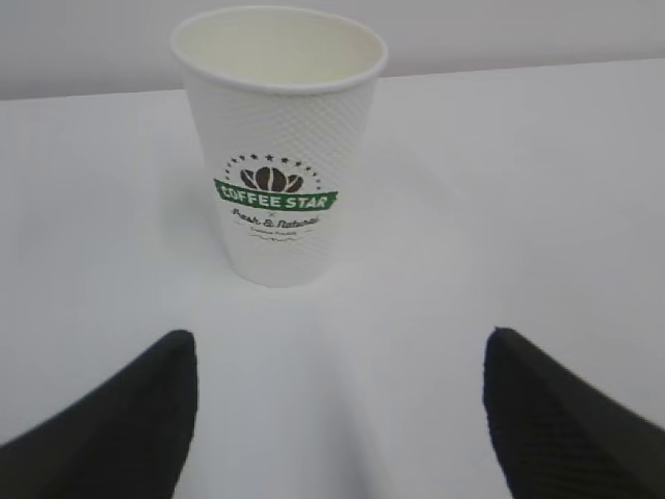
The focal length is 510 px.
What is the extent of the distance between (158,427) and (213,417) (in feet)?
0.401

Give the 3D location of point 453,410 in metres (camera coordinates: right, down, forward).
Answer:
(0.051, 0.074, 0.215)

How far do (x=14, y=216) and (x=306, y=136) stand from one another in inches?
7.63

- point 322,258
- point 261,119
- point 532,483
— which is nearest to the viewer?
point 532,483

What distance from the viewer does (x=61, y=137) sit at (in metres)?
0.355

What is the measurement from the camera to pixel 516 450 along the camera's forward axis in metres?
0.095

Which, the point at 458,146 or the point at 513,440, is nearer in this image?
the point at 513,440

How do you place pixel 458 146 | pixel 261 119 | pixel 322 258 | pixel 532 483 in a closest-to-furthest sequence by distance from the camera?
pixel 532 483 < pixel 261 119 < pixel 322 258 < pixel 458 146

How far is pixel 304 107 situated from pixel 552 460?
13.9 cm

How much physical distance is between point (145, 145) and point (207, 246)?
118mm

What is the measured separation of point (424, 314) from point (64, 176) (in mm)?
235

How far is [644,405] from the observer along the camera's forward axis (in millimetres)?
224

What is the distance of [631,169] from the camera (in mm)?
378

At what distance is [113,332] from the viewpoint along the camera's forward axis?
23.4cm

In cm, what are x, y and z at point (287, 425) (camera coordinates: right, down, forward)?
(-1.8, 7.7, 20.5)

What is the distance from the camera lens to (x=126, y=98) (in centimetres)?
40.6

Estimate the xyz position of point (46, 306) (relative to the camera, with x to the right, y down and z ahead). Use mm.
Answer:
(-134, 34, 242)

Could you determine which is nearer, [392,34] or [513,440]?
[513,440]

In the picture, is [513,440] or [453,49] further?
[453,49]

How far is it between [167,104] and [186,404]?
1.127ft

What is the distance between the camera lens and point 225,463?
0.629ft

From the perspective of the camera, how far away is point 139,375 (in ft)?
0.303

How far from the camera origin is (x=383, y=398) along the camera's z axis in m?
0.218
